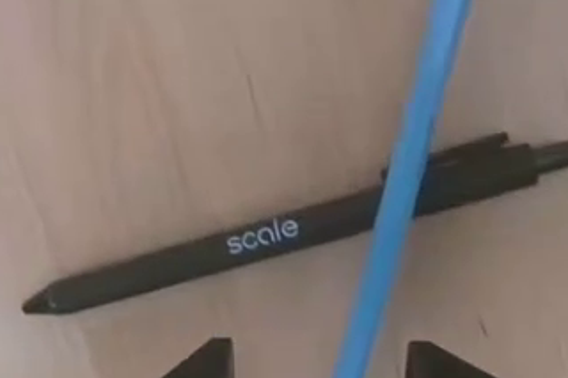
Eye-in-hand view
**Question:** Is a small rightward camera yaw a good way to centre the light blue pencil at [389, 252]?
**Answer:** yes

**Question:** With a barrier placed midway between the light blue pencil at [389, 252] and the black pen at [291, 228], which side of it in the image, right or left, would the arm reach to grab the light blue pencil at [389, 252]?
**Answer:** right

